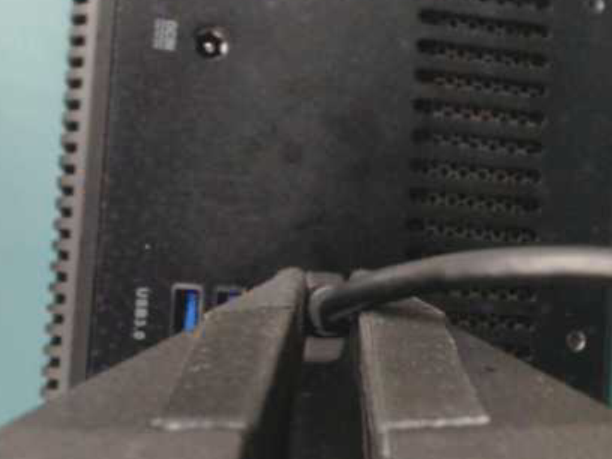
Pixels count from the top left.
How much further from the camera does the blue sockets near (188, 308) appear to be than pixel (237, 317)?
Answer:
5.4 centimeters
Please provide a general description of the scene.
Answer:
A close-up view shows a dark electronic device with ventilation slots, ports and a ridged edge, set against a pale blue-green background. Two dark gripper fingers extend from the bottom of the view and hold the end of a dark cable near the face of the device.
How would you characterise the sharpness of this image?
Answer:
The image is somewhat soft and low in resolution, although the main shapes remain discernible.
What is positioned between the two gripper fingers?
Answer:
The end of a dark cable.
